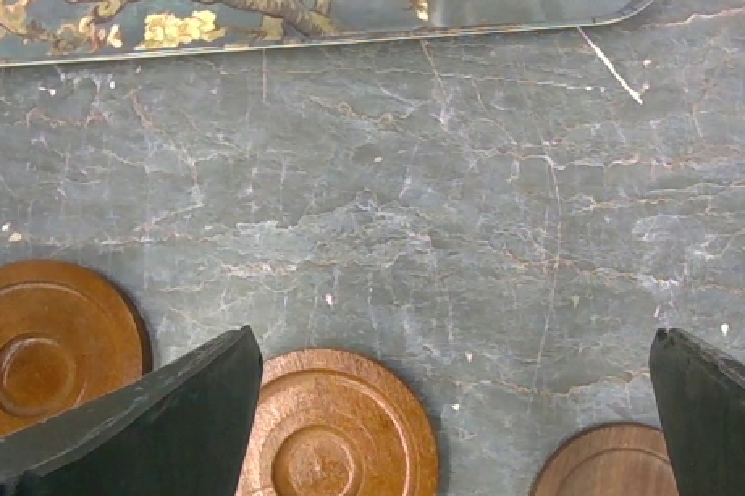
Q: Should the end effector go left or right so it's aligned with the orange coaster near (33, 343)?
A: left
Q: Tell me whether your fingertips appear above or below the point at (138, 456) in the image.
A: above
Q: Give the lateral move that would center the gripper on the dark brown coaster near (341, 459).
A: 5.2cm to the left
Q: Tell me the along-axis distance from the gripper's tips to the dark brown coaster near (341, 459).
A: about 4.9cm
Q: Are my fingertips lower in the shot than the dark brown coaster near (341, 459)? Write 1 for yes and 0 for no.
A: 0
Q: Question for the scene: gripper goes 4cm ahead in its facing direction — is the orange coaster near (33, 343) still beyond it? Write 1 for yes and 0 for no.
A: 1
